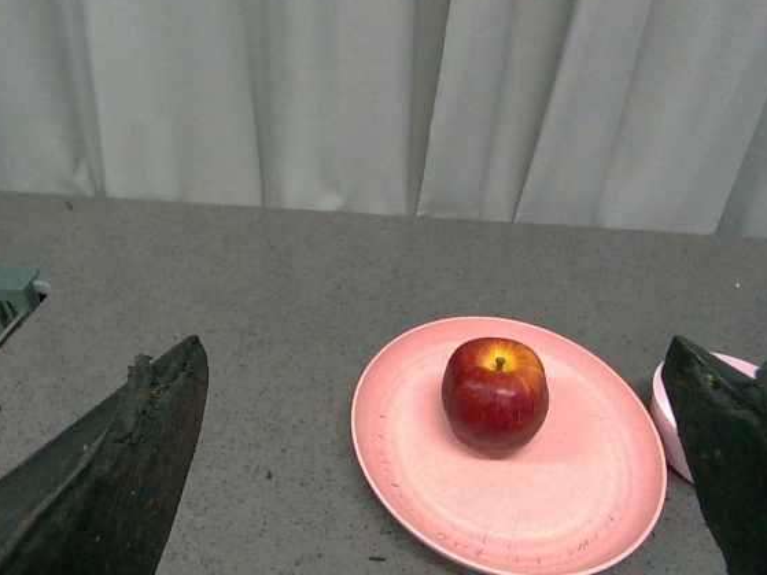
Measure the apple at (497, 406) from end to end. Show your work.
True size ≈ 8.3 cm
Opposite edges: (483, 338), (507, 455)
Size in the image = √((507 - 483)² + (455 - 338)²) = 119 px
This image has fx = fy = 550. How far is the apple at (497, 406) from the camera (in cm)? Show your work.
Distance from the camera = focal length · true size / size in the image = 550 · 8.3 / 119 = 38.4 cm
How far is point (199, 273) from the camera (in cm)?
58.5
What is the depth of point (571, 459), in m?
0.403
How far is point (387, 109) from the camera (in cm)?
63.0
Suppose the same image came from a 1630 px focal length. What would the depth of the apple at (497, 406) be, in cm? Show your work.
Distance from the camera = focal length · true size / size in the image = 1630 · 8.3 / 119 = 113.7 cm
